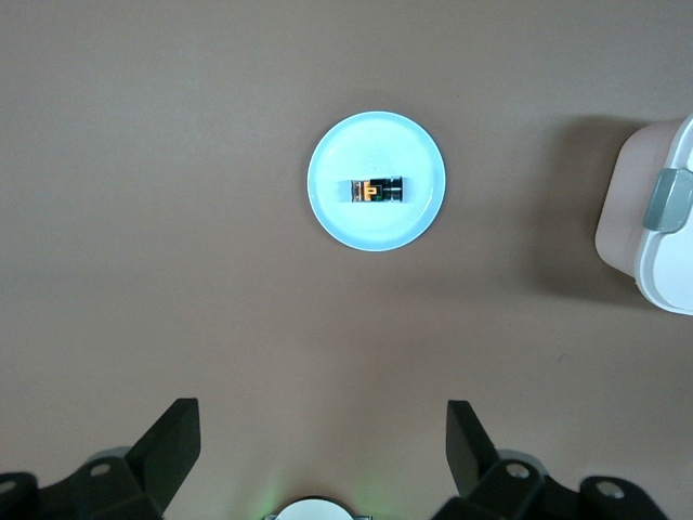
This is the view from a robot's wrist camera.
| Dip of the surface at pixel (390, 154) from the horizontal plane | 3° |
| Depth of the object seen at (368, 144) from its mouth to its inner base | 11 millimeters |
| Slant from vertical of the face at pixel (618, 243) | 10° |
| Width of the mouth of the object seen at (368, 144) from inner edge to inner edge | 173 millimeters |
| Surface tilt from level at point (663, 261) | 1° |
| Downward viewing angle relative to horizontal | 77° |
